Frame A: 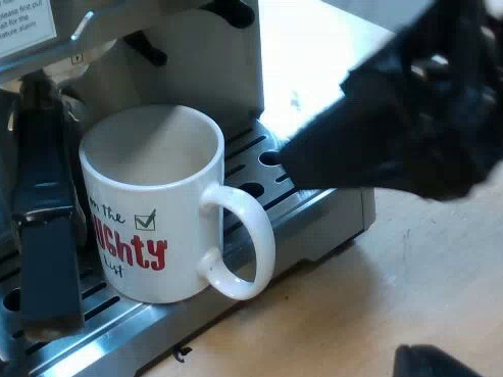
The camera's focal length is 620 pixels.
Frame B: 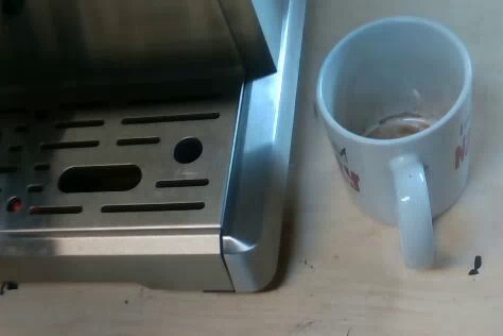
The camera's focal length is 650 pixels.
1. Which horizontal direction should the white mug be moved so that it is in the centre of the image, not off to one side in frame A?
Right
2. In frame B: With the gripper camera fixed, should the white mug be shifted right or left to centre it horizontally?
Left
